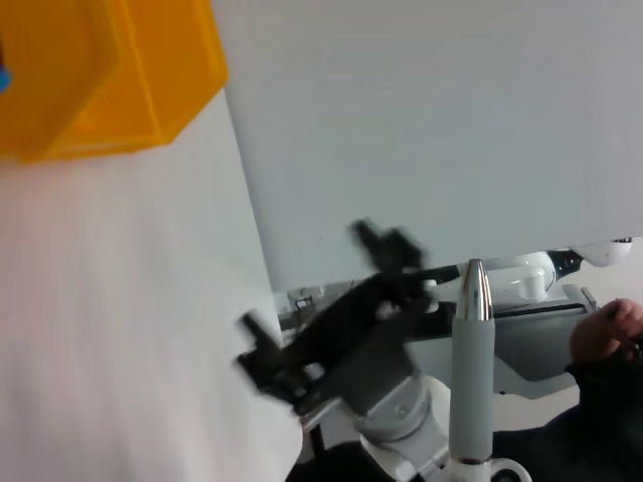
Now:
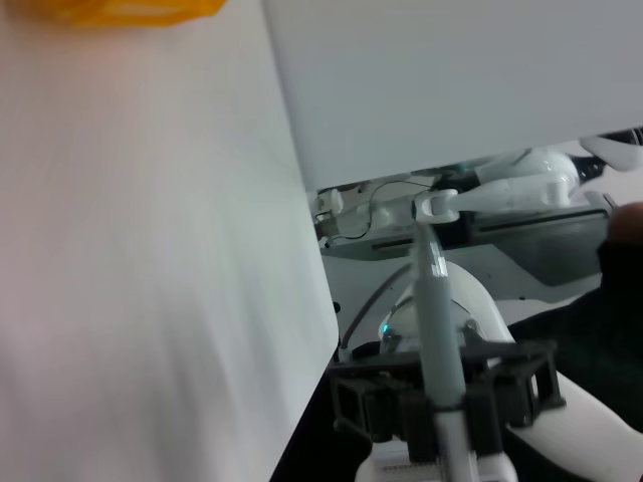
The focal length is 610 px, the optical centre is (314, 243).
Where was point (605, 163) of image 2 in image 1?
[581, 258]
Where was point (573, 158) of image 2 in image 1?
[550, 252]
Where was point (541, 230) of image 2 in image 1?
[519, 323]
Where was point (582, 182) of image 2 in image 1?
[559, 276]
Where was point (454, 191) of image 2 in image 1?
[433, 281]
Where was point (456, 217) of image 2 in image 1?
[435, 308]
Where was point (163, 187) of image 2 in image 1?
[113, 305]
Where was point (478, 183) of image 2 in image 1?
[458, 274]
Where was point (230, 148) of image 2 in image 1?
[191, 258]
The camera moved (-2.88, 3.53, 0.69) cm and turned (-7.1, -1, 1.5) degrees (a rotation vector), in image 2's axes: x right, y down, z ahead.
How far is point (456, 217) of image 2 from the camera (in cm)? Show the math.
Match in image 1: (435, 308)
Lens distortion: small
Without the rotation = (435, 308) rotated by (7.1, 1, -1.5) degrees = (446, 229)
Shift in y = 229 - 217 = 12 px
Pixels from centre = 229 - 243 = -14 px
Depth = (focal length · move down - pixels from centre · move ahead) / shift = (610 · 3.53 - (-14) · 0.69) / 12 = (2153.3 - (-9.66)) / 12 = 2162.96 / 12 = 180.2 cm
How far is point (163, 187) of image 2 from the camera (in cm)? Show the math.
Match in image 1: (113, 305)
Lens distortion: small
Without the rotation = (113, 305) rotated by (7.1, 1, -1.5) degrees = (126, 234)
Shift in y = 234 - 187 = 47 px
Pixels from centre = 234 - 243 = -9 px
Depth = (focal length · move down - pixels from centre · move ahead) / shift = (610 · 3.53 - (-9) · 0.69) / 47 = (2153.3 - (-6.21)) / 47 = 2159.51 / 47 = 45.9 cm
